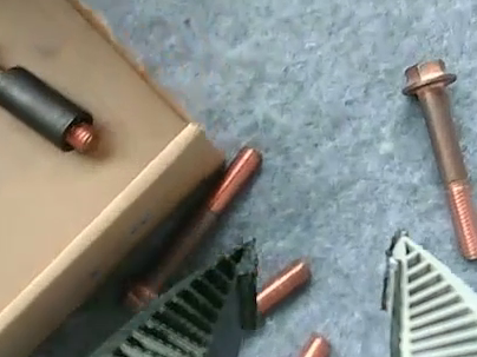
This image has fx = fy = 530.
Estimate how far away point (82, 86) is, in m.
0.22
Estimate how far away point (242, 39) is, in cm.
21.7
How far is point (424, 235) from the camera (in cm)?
20.4
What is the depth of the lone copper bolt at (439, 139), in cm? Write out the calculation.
Physical size ≈ 7.3 cm
Endpoints: (425, 63), (461, 255)
Size in the image = √((461 - 425)² + (255 - 63)²) = 195 px
Depth = focal length × physical size / size in the image = 530 × 7.3 / 195 = 19.8 cm
